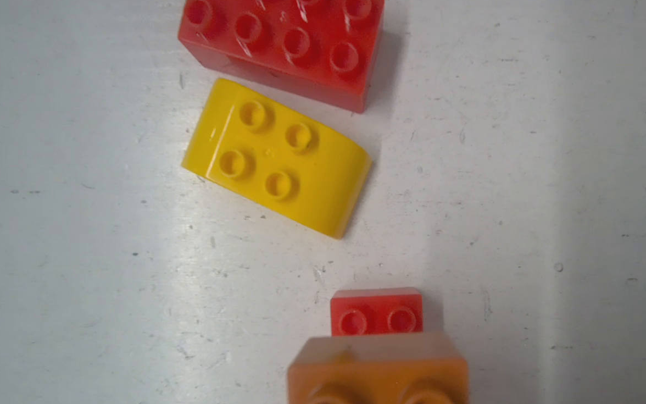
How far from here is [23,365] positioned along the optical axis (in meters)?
0.148

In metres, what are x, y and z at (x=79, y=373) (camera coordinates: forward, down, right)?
(0.146, 0.062, -0.093)

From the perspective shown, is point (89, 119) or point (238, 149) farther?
point (89, 119)

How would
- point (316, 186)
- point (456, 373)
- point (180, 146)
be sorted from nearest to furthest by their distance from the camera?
point (456, 373) < point (316, 186) < point (180, 146)

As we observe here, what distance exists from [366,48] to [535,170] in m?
0.079

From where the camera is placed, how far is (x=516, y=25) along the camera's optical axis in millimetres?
147

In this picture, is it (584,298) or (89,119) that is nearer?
(584,298)

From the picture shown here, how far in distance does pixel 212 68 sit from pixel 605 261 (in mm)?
169

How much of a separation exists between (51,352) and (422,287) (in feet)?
0.477

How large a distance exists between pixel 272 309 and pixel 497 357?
0.090 meters

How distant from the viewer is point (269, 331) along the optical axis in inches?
5.59

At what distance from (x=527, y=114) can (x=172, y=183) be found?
14.1 centimetres

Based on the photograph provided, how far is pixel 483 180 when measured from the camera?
142 mm

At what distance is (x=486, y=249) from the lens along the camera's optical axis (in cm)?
13.9

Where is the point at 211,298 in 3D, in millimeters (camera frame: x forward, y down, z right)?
(145, 36, -42)

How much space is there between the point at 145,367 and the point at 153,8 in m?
0.130

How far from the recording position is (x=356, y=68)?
129mm

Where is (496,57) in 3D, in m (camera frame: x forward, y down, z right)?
(0.146, -0.053, 0.069)

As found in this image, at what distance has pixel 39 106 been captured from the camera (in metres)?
0.157

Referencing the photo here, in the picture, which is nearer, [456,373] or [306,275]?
[456,373]

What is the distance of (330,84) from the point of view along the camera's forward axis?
0.431 feet

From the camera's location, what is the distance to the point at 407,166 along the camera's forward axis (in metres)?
0.144

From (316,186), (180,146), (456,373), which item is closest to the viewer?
(456,373)
